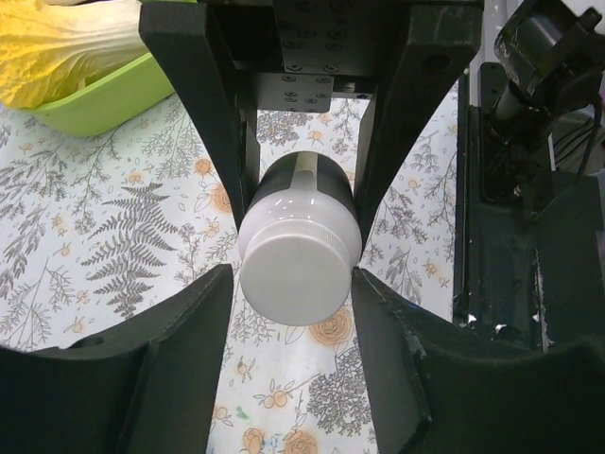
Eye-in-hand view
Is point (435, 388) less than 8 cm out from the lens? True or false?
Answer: True
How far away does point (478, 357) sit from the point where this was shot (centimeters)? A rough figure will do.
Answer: About 6 cm.
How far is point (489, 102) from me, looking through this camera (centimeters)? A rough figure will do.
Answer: It's about 43 cm away.
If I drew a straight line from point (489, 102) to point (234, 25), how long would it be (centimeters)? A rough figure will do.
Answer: Just about 40 cm.
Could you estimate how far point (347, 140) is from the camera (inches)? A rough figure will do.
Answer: 17 in or so.
